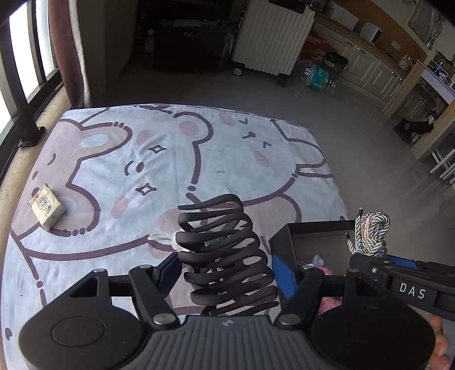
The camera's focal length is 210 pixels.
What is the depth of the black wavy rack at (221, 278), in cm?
13.6
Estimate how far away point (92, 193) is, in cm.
32.6
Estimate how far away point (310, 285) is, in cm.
8.1
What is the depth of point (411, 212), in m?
0.828
